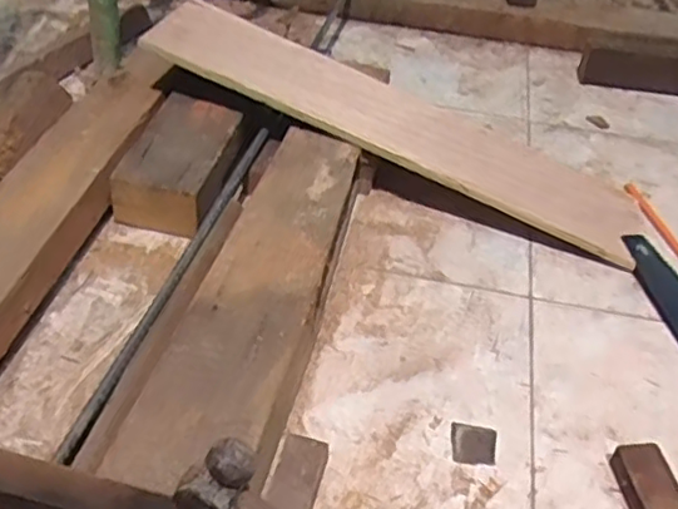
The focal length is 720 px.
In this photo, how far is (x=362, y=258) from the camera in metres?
0.90

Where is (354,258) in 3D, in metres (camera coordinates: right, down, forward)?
(0.019, 0.005, 0.892)

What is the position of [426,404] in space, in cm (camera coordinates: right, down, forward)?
(9.0, 15.4, 74.5)

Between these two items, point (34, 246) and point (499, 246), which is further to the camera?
point (499, 246)

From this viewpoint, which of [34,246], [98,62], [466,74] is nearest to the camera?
[34,246]

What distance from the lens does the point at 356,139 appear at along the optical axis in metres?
0.93

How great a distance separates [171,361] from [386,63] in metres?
0.77

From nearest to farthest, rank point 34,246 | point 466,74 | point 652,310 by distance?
point 34,246 → point 652,310 → point 466,74

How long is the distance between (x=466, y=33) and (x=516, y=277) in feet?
2.12

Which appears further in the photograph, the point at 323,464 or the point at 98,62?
the point at 98,62

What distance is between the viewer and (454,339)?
808mm

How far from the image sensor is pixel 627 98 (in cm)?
123.3

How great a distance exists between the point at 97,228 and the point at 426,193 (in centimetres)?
41.8

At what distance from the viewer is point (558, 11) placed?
134.9 cm

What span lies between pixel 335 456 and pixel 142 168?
16.43 inches

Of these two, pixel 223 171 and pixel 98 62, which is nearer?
pixel 223 171

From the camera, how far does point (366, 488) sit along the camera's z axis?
0.68 metres

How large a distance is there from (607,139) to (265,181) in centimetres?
57.7

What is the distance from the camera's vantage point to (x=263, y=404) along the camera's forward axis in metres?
0.64

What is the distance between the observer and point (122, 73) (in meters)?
1.05

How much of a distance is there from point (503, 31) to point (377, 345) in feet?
2.61

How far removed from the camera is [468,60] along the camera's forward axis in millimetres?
1306

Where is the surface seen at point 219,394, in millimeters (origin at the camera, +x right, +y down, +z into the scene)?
(-106, 124, 643)
